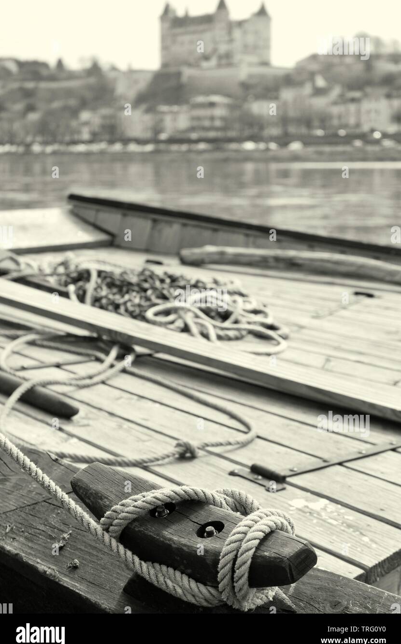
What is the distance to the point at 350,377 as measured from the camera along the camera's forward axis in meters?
3.14

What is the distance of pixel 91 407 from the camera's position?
108 inches

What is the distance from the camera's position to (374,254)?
5.48m

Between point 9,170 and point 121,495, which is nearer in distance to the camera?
point 121,495

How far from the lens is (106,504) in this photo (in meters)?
1.31

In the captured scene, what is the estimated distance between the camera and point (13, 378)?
283 centimetres

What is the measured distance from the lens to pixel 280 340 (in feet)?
11.8

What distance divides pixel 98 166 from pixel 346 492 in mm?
67920

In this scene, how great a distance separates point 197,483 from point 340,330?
1.93 meters

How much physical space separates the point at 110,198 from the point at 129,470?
5.04 m

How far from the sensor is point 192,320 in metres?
3.68

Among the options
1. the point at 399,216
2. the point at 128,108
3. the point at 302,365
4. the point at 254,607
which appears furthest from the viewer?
the point at 399,216

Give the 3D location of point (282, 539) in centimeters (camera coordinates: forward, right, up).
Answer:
(117, 12, -32)

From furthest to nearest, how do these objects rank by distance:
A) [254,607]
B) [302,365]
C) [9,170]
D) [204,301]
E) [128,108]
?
[9,170], [128,108], [204,301], [302,365], [254,607]

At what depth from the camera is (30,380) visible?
2.77 metres

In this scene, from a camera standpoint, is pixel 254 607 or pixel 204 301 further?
pixel 204 301

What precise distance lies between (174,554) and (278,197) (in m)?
32.4

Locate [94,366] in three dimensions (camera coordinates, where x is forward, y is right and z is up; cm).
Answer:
(323, -43, -18)

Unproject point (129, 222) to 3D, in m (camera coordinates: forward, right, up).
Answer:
(6.83, -0.61, 0.85)

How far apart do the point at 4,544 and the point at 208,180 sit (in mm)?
48008

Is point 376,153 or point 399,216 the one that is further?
point 376,153

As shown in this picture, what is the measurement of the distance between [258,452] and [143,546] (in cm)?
114

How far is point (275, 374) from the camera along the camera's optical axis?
9.46 feet
